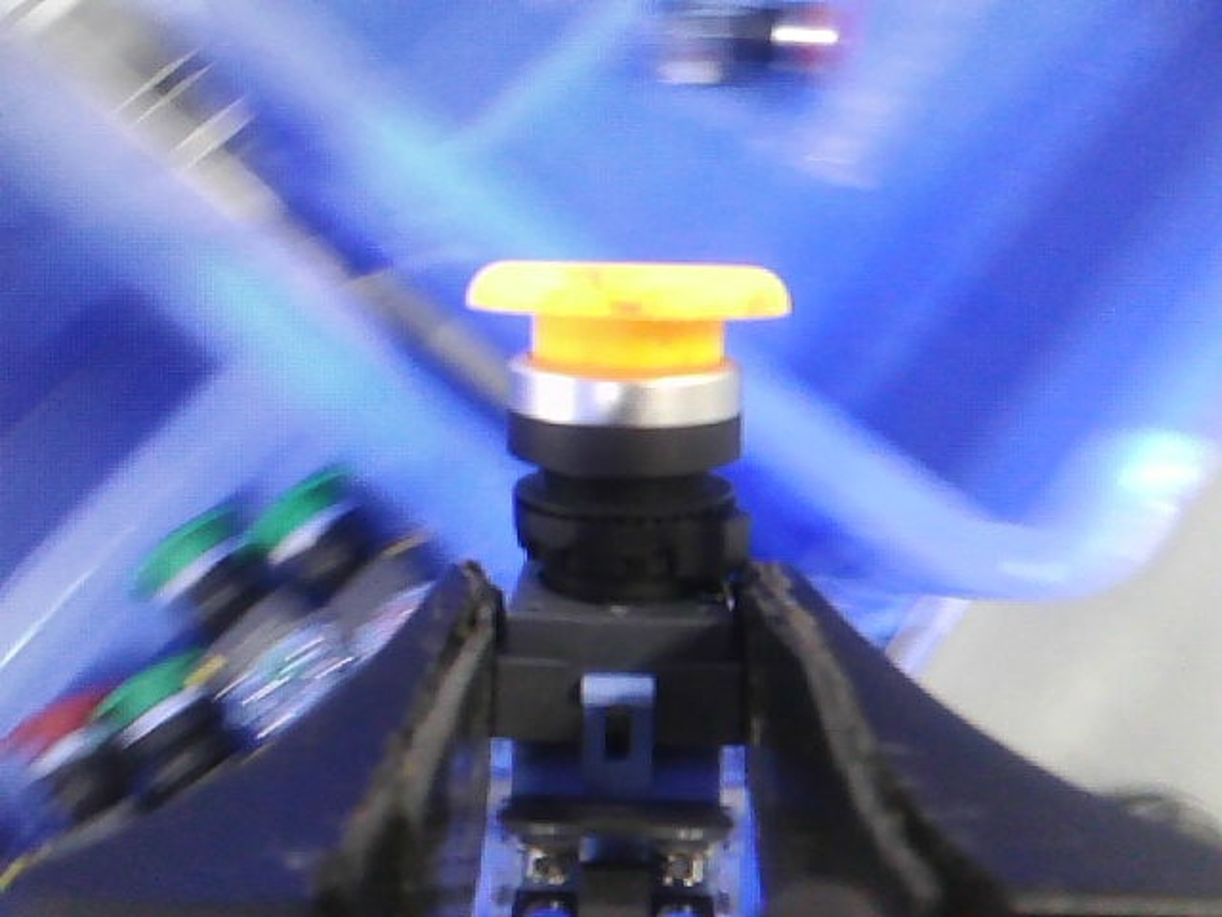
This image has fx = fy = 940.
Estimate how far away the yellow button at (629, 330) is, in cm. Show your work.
Actual size ≈ 1.3 cm
Edge pixels: (629, 264), (629, 375)
Apparent size = 375 - 264 = 111 px
Depth = focal length * actual size / apparent size = 940 * 1.3 / 111 = 11.0 cm
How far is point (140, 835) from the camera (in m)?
0.063
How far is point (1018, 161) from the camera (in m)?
0.390
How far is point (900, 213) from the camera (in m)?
0.383
